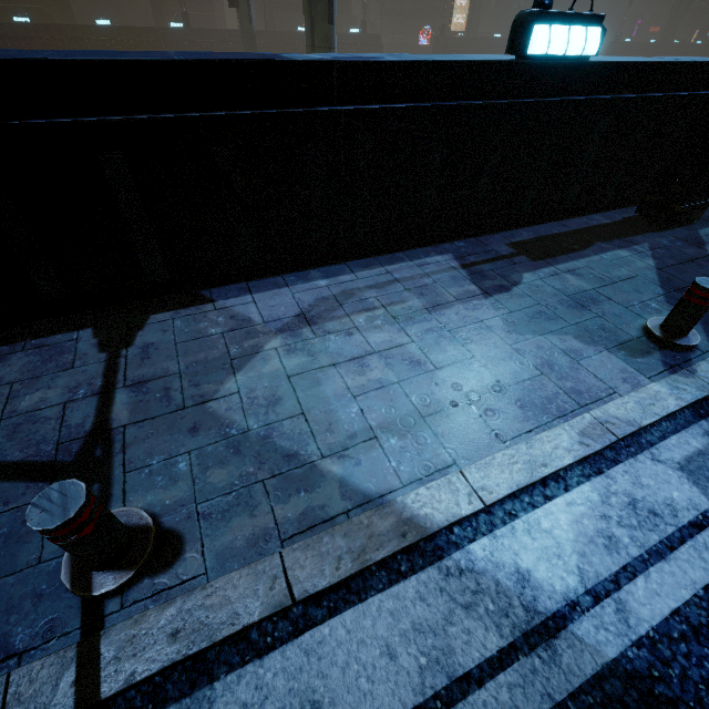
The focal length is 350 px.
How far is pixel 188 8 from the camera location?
136 feet

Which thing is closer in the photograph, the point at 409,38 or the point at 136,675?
the point at 136,675

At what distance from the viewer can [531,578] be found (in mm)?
1956

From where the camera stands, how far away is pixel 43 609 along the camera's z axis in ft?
5.90

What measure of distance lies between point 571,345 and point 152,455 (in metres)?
3.73

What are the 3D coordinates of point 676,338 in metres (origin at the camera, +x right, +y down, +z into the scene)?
(3.14, -0.16, 3.46)

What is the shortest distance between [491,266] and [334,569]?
3989 mm

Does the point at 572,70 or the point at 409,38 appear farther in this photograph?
the point at 409,38

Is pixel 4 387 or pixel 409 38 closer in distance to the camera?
pixel 4 387

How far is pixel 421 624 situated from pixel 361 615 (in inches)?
12.0

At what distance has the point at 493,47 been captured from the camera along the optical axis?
44.1 meters

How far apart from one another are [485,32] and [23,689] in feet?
254

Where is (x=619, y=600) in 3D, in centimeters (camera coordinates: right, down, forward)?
(141, 131, 189)

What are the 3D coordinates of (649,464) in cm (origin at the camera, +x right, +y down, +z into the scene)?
(210, 79, 253)

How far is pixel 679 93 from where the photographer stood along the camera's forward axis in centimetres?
518

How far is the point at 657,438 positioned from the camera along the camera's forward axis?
2.71m

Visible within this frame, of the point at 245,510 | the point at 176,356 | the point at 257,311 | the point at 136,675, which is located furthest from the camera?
the point at 257,311

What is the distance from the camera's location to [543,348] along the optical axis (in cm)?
340

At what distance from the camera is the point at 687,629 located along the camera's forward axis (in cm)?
180

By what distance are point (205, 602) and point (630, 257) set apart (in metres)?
6.08

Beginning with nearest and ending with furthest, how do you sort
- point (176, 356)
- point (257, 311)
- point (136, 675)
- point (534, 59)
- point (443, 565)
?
point (136, 675) < point (443, 565) < point (176, 356) < point (257, 311) < point (534, 59)

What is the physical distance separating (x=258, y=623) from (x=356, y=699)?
1.85 ft

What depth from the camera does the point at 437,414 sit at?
2779 mm
